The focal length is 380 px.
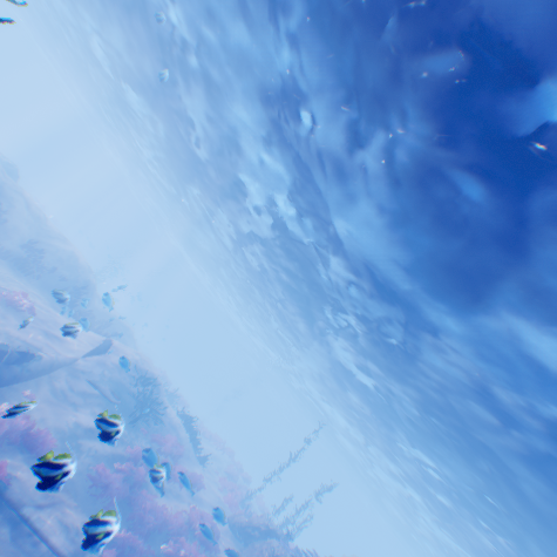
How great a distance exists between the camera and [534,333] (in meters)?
9.40

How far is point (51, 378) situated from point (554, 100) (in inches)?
675

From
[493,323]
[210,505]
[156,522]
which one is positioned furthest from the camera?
[210,505]

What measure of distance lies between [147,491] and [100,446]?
2.60 metres

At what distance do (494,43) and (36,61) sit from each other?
93.7m

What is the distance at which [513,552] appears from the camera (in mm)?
20091

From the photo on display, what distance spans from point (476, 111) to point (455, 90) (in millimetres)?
574

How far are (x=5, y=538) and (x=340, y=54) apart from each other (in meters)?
14.1

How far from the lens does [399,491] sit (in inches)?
1385

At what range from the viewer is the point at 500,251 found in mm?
8715

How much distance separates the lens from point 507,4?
575cm

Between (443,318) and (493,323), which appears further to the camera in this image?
(443,318)

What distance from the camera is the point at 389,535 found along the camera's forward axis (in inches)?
2534

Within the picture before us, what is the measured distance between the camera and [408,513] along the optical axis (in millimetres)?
37716

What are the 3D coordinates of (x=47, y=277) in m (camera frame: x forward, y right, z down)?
(21.91, -13.70, -0.07)

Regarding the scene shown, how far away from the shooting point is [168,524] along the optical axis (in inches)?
591

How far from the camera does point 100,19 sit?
74.8 feet

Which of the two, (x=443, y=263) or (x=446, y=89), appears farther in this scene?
(x=443, y=263)

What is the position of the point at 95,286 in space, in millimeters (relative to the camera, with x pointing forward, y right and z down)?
(25783, -12725, 567)

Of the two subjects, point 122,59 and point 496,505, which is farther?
point 122,59

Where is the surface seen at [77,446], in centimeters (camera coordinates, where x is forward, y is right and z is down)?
(1348, -728, 608)

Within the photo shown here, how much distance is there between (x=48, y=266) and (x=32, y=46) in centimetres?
6414

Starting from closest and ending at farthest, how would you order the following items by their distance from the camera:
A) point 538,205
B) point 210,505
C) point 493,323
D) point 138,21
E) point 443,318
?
1. point 538,205
2. point 493,323
3. point 443,318
4. point 138,21
5. point 210,505
